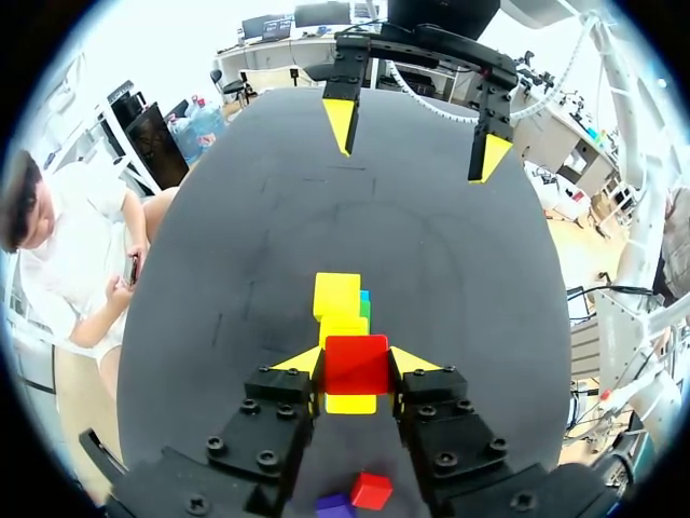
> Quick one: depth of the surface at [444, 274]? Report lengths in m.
Around 0.258 meters
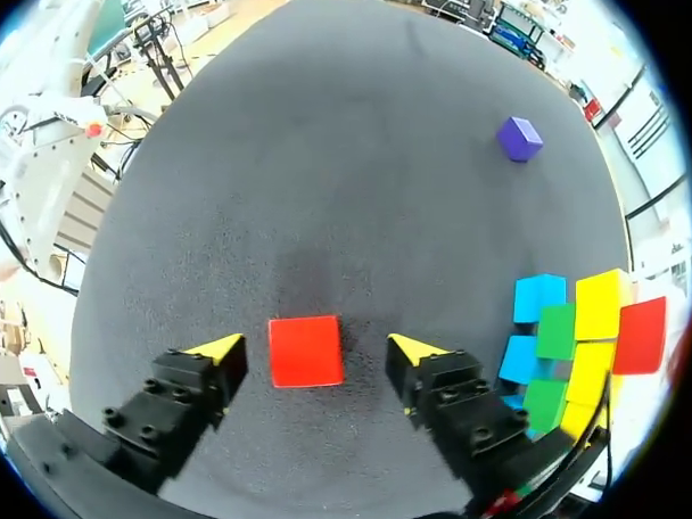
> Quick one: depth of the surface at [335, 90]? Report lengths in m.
Around 0.163 meters
